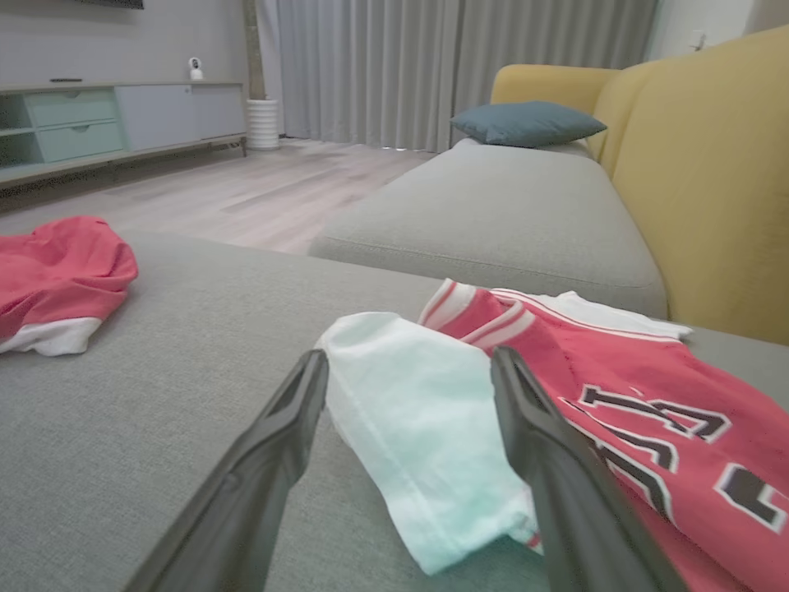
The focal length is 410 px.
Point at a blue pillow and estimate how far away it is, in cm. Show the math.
Pixel: (532, 124)
Edges: (460, 129), (596, 119)
Apparent size = sqrt((596 - 460)**2 + (129 - 119)**2) = 136 px
Physical size ~ 52.2 cm
Distance = focal length * physical size / apparent size = 410 * 52.2 / 136 = 157.4 cm
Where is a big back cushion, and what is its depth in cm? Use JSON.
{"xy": [770, 167], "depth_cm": 41.3}
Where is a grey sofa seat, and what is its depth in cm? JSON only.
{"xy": [504, 216], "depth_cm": 66.0}
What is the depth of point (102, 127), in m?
1.964
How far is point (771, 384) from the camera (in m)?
0.287
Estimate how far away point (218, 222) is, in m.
1.704
